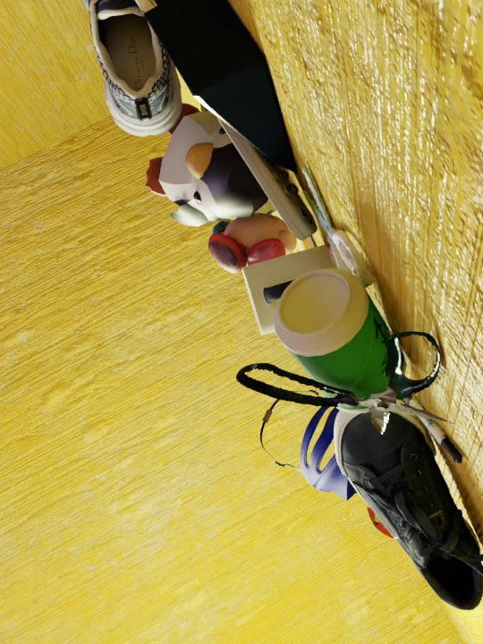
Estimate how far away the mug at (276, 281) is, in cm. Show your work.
Edge pixels: (247, 290), (336, 265)
Actual span parallel to the image plane ≈ 10.2 cm
Span in pixels = √((336 − 247)² + (290 − 265)²) = 92 px
Focal length ≈ 820 px
Distance from the camera = focal length × actual span ÷ span in pixels = 820 × 10.2 ÷ 92 = 90.9 cm
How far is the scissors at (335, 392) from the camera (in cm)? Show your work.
Edge pixels: (236, 376), (436, 376)
Actual span parallel to the image plane ≈ 17.2 cm
Span in pixels = 436 − 236 = 200 px
Distance from the camera = focal length × actual span ÷ span in pixels = 820 × 17.2 ÷ 200 = 70.5 cm
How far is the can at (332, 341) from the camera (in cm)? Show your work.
Edge pixels: (333, 267), (333, 387)
Actual span parallel to the image plane ≈ 11.1 cm
Span in pixels = 387 − 267 = 120 px
Distance from the camera = focal length × actual span ÷ span in pixels = 820 × 11.1 ÷ 120 = 75.8 cm
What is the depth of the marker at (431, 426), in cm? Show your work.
Edge pixels: (408, 399), (461, 462)
Actual span parallel to the image plane ≈ 8.5 cm
Span in pixels = √((461 − 408)² + (462 − 399)²) = 82 px
Distance from the camera = focal length × actual span ÷ span in pixels = 820 × 8.5 ÷ 82 = 85.0 cm
